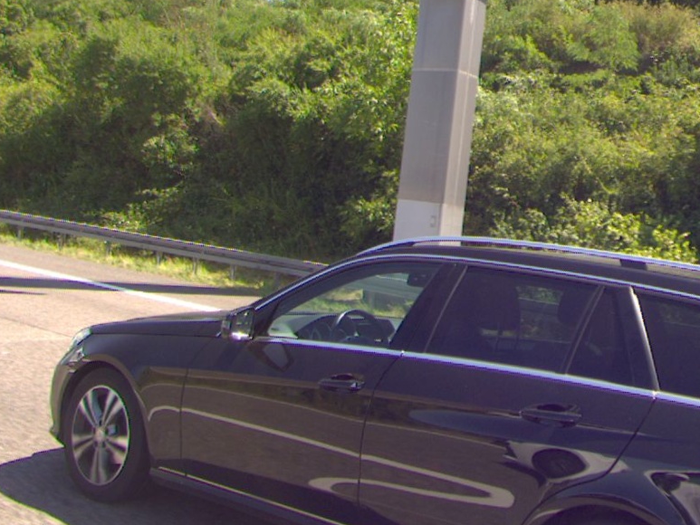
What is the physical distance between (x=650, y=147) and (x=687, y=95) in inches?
134

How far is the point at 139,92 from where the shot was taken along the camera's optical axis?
2877 centimetres

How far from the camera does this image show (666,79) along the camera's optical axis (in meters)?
23.3

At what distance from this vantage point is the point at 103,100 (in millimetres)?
30288

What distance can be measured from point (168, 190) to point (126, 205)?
4.77 feet

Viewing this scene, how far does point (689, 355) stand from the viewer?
296cm

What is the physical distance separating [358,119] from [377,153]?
159cm

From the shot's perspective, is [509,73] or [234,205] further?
[509,73]

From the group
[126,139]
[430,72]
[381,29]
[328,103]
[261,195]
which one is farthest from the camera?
[126,139]

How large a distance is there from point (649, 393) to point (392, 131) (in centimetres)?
1797

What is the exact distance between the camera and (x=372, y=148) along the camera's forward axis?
20.9 metres

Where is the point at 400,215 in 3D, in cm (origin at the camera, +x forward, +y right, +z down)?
(1946, 114, -97)

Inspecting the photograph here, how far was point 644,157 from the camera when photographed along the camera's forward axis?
60.7 feet

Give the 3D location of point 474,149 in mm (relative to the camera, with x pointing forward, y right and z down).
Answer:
(21352, 3008, -2597)

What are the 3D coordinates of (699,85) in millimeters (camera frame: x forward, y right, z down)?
(22628, 9290, -4585)

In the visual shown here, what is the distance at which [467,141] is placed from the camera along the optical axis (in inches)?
748

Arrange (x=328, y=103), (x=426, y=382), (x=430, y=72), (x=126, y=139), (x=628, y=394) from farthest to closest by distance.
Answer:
1. (x=126, y=139)
2. (x=328, y=103)
3. (x=430, y=72)
4. (x=426, y=382)
5. (x=628, y=394)

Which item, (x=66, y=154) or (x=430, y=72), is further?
(x=66, y=154)

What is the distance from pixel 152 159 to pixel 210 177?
1.71 meters

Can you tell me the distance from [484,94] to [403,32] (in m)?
3.15

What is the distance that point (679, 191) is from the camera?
18.0 m

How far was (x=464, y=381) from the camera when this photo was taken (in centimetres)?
344
